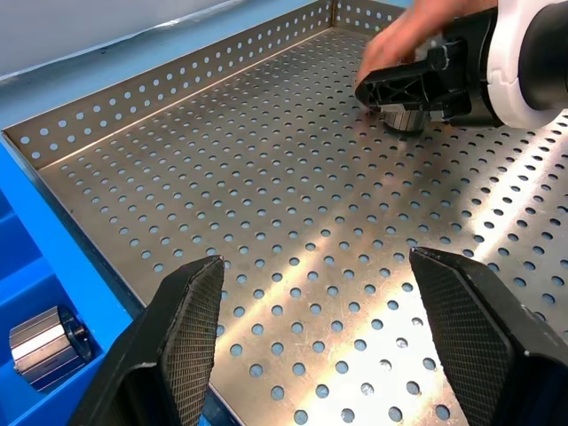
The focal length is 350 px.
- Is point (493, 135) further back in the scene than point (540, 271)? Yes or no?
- Yes.
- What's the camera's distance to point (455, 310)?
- 0.080m.
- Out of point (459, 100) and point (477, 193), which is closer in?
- Point (459, 100).
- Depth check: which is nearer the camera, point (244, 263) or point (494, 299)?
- Point (494, 299).
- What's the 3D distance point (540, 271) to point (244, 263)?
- 0.198m.
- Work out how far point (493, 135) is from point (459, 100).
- 0.134m.
